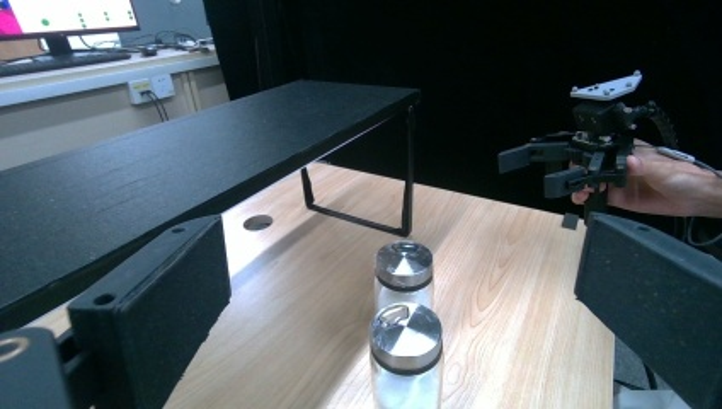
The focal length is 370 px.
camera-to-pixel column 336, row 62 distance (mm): 1559
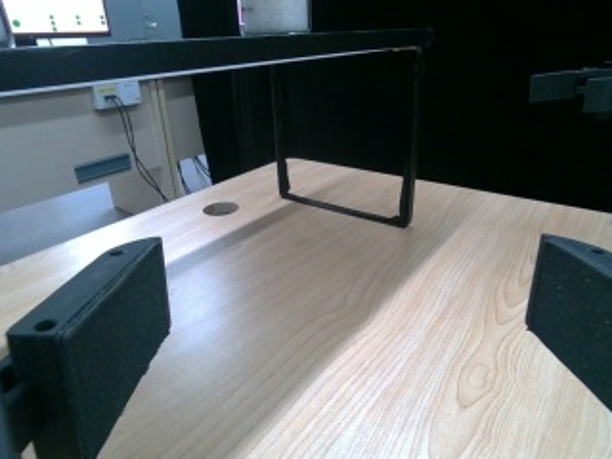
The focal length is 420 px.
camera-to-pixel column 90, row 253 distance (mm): 551
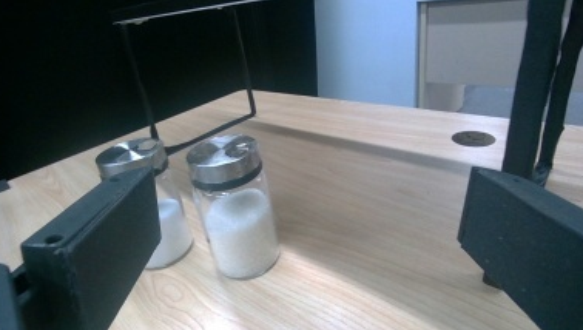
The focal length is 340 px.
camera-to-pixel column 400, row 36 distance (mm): 1645
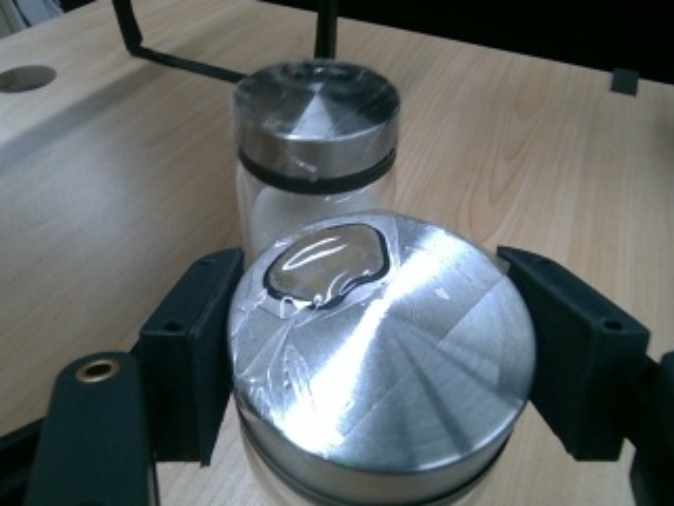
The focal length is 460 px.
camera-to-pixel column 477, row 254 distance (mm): 94
